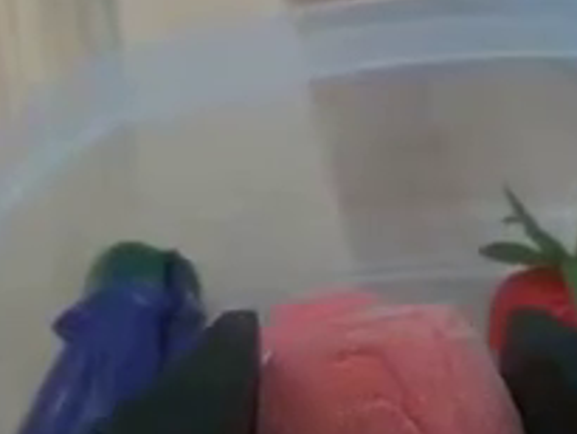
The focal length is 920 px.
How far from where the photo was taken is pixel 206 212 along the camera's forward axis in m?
0.208

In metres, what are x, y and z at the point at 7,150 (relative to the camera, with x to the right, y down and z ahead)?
(-0.052, -0.012, 0.170)

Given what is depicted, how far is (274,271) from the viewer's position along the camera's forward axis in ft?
0.640

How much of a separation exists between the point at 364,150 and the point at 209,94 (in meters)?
0.051

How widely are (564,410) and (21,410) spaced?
138 millimetres

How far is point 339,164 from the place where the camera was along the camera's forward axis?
0.683 feet

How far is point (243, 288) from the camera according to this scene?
19.5 cm

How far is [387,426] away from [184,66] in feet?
0.329

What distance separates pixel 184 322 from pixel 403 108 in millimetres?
78

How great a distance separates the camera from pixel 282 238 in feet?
0.656

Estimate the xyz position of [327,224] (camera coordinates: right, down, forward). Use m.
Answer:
(0.008, 0.001, 0.200)

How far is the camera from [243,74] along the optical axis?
0.560 feet

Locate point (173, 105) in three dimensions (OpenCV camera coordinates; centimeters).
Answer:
(-2.2, -2.1, 17.1)

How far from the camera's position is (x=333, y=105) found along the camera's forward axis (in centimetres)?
21.8

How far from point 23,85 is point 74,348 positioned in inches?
3.93

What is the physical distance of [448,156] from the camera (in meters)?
0.204

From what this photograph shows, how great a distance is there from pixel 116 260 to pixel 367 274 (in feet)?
0.169

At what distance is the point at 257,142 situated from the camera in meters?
0.217
